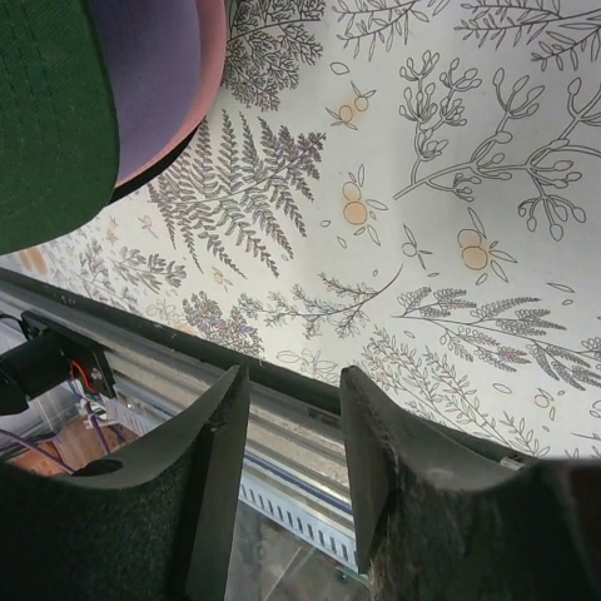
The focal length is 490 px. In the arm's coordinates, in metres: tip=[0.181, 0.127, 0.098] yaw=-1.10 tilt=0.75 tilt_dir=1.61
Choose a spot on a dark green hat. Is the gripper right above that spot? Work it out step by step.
Dark green hat: pixel (5, 124)
Where the gripper would land: (438, 257)
Offset right in the image ≈ -0.077 m
Offset up in the image ≈ 0.066 m
Image right, in the arm's axes = (cos(yaw), sin(yaw)) = (cos(-1.10), sin(-1.10)) = (0.454, -0.891)
Image up, in the arm's axes = (-sin(yaw), cos(yaw)) = (0.891, 0.454)
Move = offset right · image right + offset up · image up = -0.077 · (0.454, -0.891) + 0.066 · (0.891, 0.454) = (0.024, 0.099) m
Target = tip + move = (0.181, 0.127) + (0.024, 0.099) = (0.205, 0.226) m
Length of the move = √(0.024² + 0.099²) = 0.102 m
Lined up (within 0.02 m)? 0.102 ≥ 0.02, so no
